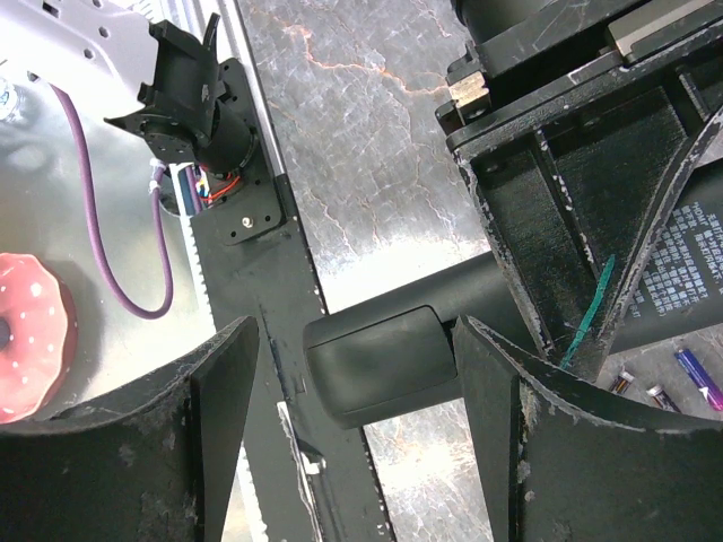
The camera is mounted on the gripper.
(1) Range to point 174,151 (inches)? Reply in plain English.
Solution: Close to 14.4 inches.
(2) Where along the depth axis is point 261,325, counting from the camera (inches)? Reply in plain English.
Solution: Its depth is about 16.4 inches.
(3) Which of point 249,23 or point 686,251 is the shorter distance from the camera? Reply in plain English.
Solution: That's point 686,251.
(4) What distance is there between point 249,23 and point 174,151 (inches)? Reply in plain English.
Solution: About 8.2 inches apart.
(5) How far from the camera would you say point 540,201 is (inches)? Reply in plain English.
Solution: Approximately 5.4 inches.
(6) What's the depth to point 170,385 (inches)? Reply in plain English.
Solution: Around 3.5 inches.
